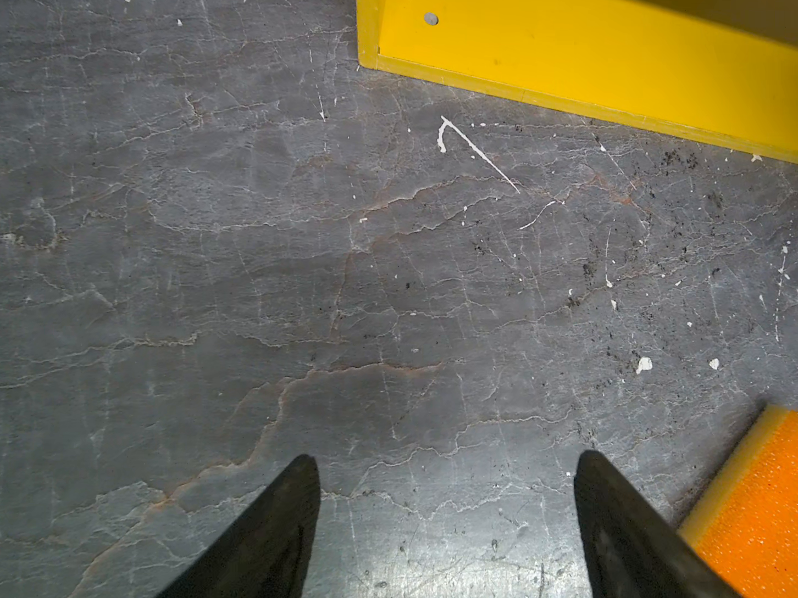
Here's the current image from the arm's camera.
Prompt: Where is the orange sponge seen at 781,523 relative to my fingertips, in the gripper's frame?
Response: 0.180 m right, 0.116 m down, 0.057 m forward

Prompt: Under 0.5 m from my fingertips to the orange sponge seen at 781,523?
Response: Yes

